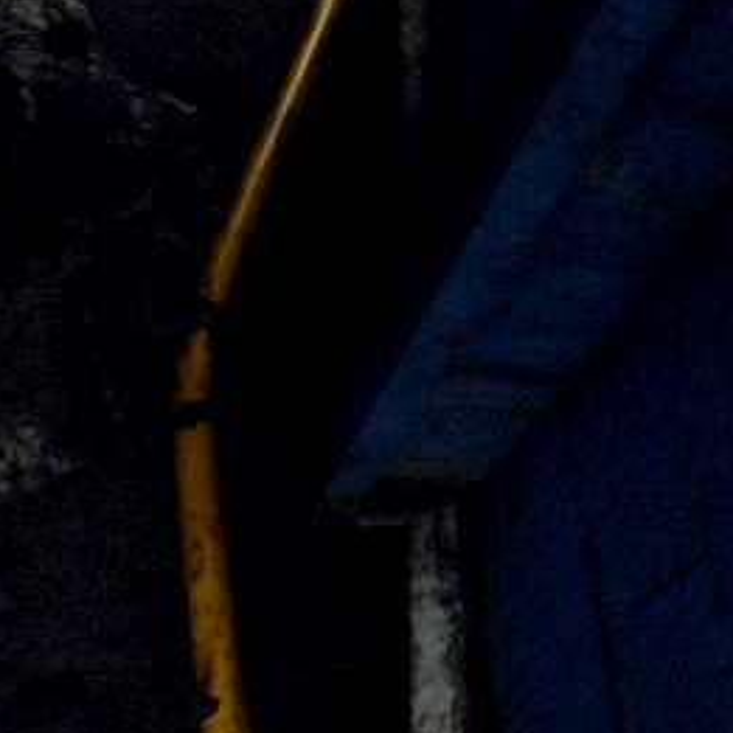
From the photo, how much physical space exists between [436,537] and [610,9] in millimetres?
1310

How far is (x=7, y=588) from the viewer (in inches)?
71.4

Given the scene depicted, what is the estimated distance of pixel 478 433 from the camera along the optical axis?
1.69 metres

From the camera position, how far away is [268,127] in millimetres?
2446

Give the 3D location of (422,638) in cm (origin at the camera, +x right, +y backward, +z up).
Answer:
(13, -188, -49)

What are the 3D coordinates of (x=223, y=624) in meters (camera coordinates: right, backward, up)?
(-0.23, -1.80, -0.43)

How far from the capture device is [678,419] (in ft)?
3.89

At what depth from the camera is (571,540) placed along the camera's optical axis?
1462 mm

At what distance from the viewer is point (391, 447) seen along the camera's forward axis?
5.45 ft

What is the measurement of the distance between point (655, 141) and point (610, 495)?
1.81 feet

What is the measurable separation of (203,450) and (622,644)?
0.96 meters

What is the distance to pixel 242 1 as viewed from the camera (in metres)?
2.76

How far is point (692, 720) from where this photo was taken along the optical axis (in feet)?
3.66

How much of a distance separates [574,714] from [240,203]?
1.40m

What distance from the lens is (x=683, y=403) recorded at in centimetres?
117

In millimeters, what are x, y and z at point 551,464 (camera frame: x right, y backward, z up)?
(320, -1558, -155)

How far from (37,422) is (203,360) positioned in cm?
33
